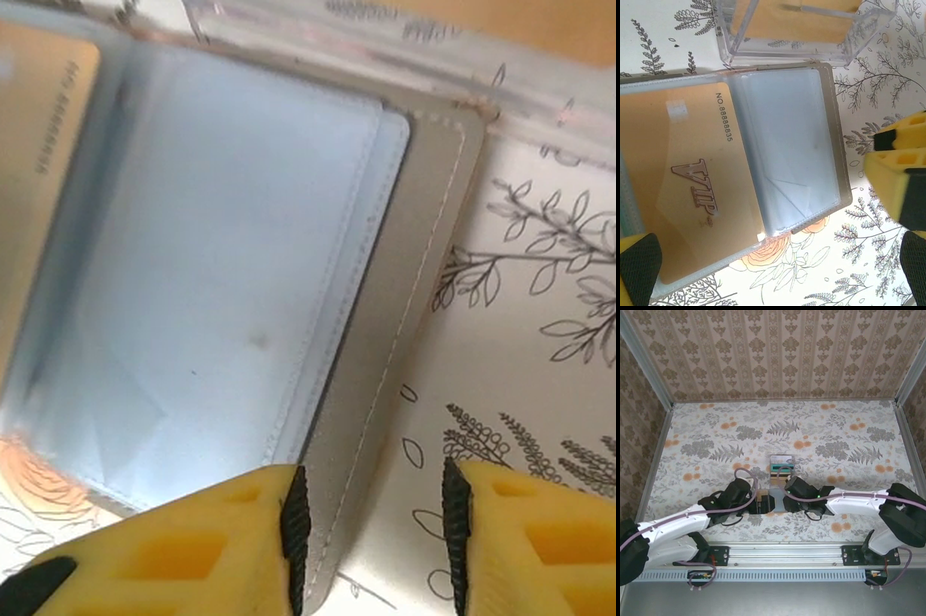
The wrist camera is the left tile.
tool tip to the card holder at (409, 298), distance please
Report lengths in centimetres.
Looks like 3.8 centimetres.

